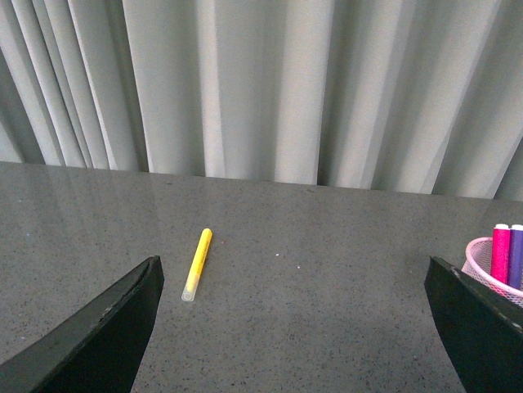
How far should I advance the hand so its fingertips are level with the yellow marker at pixel [197, 264]? (Unit: cm) Format: JSON Answer: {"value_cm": 26.7}
Quick one: is the yellow marker at pixel [197, 264] leftward of the tool tip? Format: JSON Answer: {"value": true}
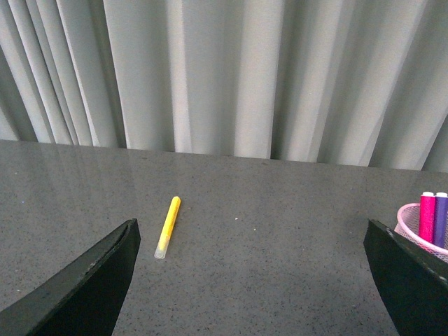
How far should I advance the hand so its fingertips are level with the cup at pixel [415, 222]? (Unit: cm) Format: JSON Answer: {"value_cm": 22.7}
Quick one: is the cup at pixel [415, 222] leftward of the tool tip? Format: JSON Answer: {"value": false}
